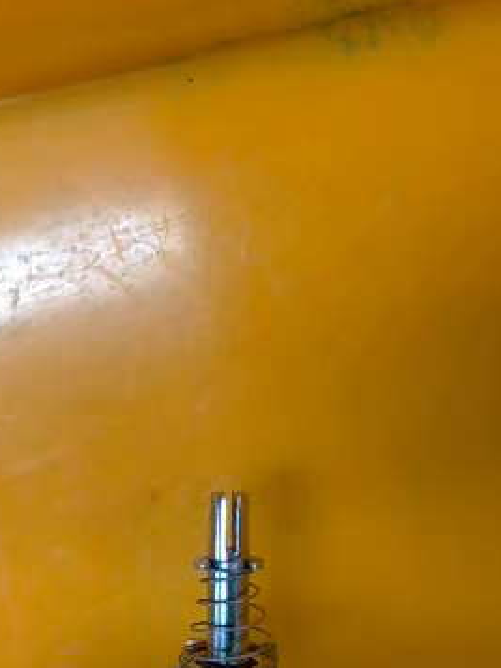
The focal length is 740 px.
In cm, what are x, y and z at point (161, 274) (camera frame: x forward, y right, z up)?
(12.1, -1.5, 1.0)

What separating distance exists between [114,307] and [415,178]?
2.07 inches

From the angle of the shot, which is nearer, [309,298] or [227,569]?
[227,569]

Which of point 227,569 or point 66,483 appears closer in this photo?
point 227,569

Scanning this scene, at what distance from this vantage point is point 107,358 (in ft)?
0.397

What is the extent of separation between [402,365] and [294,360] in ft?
0.058

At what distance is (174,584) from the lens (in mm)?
121

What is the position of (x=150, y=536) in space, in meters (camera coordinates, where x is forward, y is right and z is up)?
(0.121, -0.017, -0.034)

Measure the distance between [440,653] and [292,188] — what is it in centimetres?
8.1

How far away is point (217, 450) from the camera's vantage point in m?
0.121

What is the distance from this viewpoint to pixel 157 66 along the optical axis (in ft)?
0.393

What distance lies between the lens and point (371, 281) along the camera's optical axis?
12.0cm

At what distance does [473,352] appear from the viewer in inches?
4.73

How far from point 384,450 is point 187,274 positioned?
43 millimetres

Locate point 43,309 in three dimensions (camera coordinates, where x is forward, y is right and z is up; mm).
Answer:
(121, -34, 4)

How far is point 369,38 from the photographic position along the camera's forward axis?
4.73 inches

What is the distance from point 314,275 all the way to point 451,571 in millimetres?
54

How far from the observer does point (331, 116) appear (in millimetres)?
120

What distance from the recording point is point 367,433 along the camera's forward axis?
120mm

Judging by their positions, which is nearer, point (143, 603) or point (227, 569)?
point (227, 569)
